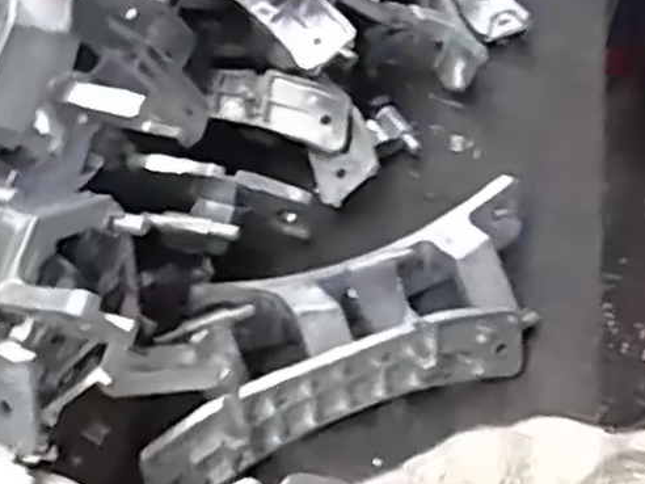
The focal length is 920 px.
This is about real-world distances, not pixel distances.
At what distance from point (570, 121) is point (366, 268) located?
18.0cm

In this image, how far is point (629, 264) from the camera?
153.2cm

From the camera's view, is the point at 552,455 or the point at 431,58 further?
the point at 431,58

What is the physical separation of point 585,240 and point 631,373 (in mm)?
993

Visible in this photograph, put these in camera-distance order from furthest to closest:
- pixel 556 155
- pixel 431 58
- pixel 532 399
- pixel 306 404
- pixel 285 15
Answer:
pixel 431 58
pixel 556 155
pixel 285 15
pixel 532 399
pixel 306 404

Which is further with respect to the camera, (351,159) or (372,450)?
(351,159)

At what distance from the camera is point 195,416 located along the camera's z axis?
315 millimetres

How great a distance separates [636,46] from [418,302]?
4.475ft

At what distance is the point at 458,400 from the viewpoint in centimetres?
35.9

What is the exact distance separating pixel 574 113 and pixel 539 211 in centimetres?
7.7

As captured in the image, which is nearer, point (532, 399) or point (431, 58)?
point (532, 399)

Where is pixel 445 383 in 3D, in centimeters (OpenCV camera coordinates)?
(4.8, 5.5, 35.9)

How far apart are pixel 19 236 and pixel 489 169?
0.881ft

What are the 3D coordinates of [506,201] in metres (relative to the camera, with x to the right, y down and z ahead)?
(0.082, -0.018, 0.410)

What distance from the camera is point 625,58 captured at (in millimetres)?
1602

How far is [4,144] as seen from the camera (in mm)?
287

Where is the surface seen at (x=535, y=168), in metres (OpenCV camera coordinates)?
(0.106, -0.037, 0.461)

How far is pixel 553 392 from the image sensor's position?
371 mm

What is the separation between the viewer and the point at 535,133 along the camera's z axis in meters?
0.48

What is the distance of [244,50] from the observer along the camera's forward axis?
45.3cm

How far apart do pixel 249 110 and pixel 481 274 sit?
13.2 cm

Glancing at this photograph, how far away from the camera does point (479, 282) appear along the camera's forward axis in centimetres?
37.5

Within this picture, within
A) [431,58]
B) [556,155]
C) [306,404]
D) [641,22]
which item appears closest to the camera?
[306,404]
